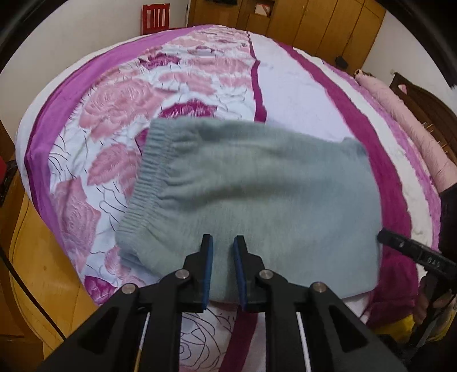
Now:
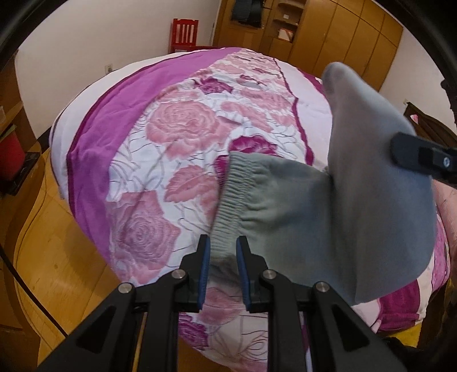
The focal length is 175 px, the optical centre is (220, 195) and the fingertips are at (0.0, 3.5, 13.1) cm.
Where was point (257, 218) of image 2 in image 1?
[177, 195]
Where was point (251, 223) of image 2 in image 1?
[171, 201]
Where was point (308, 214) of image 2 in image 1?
[245, 185]
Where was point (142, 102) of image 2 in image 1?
[80, 91]
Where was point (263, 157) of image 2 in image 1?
[191, 121]
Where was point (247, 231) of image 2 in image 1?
[165, 212]
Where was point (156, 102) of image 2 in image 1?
[94, 88]
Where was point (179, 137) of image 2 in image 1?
[106, 117]
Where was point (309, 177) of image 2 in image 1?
[253, 138]
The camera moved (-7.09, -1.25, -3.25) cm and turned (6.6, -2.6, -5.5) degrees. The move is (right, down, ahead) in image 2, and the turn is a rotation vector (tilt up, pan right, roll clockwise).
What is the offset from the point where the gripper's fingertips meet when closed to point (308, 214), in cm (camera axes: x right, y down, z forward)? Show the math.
Same point in image 1: (245, 185)
Lens distortion: too large to triangulate
Depth ≈ 18.3 cm
Right of the camera ≈ 10.2 cm
Down from the camera ≈ 2.2 cm
From the fingertips = (right, down, depth) - fingertips = (10.2, 2.2, 18.3) - (0.0, 3.5, 13.1) = (10.2, -1.3, 5.2) cm
Would closing now pinch that exact spot? no
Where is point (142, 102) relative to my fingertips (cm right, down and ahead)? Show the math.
Same point in image 1: (80, 91)
Lens distortion: too large to triangulate
Depth ≈ 23.4 cm
Right of the camera ≈ -12.5 cm
Down from the camera ≈ -14.9 cm
From the fingertips = (right, down, depth) - fingertips = (-12.5, -14.9, 23.4) - (0.0, 3.5, 13.1) = (-12.5, -18.4, 10.3) cm
Would closing now pinch that exact spot? no
